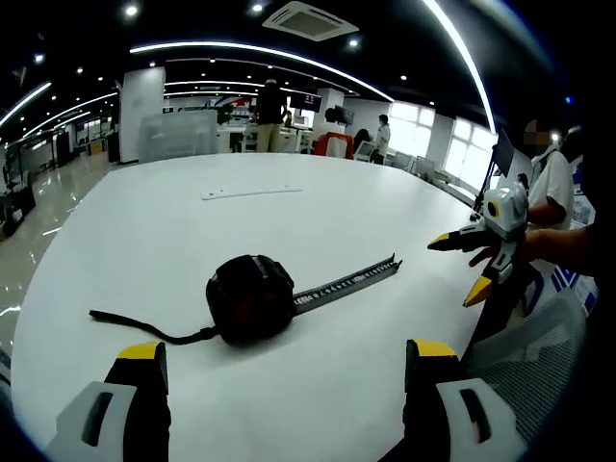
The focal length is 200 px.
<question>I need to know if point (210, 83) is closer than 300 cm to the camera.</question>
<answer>no</answer>
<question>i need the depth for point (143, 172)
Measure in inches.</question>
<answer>25.0</answer>
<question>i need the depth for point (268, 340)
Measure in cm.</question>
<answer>20.7</answer>
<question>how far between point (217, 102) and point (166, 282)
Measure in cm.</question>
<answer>691.6</answer>
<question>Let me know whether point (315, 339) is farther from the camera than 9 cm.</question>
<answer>yes</answer>
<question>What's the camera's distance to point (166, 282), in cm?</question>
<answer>24.3</answer>
